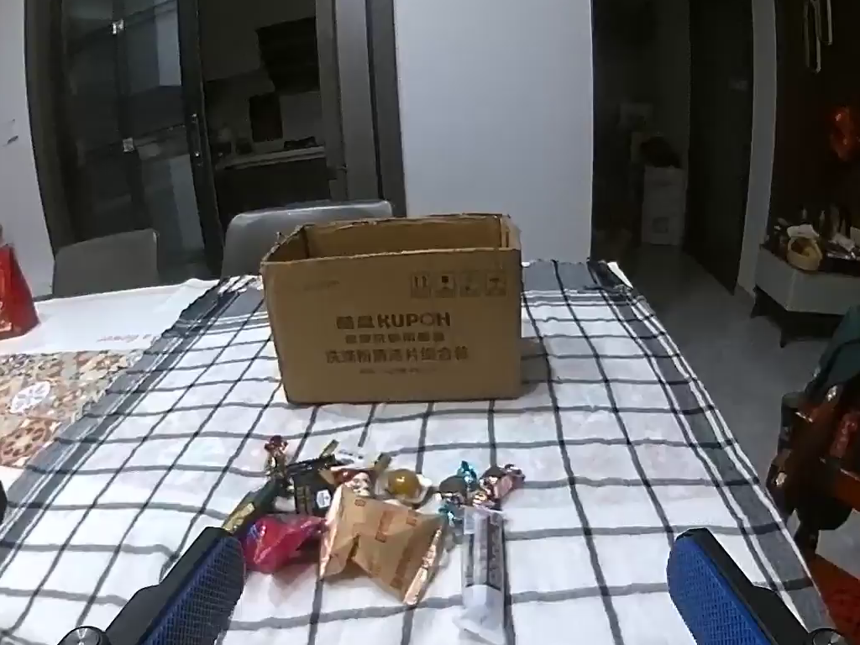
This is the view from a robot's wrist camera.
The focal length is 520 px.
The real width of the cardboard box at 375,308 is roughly 23 cm.
